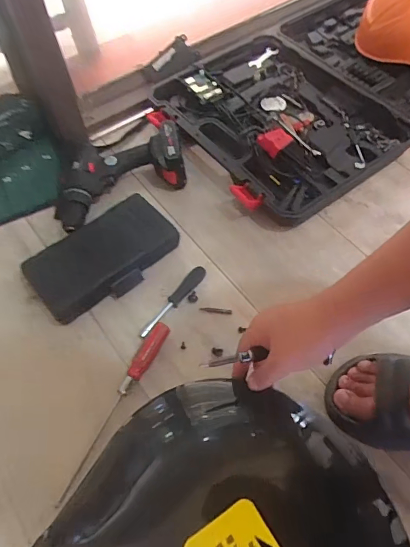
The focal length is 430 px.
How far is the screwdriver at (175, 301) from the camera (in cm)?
63.8
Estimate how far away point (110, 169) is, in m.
0.70
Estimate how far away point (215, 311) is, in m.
0.63
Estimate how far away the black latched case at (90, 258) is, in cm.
65.3
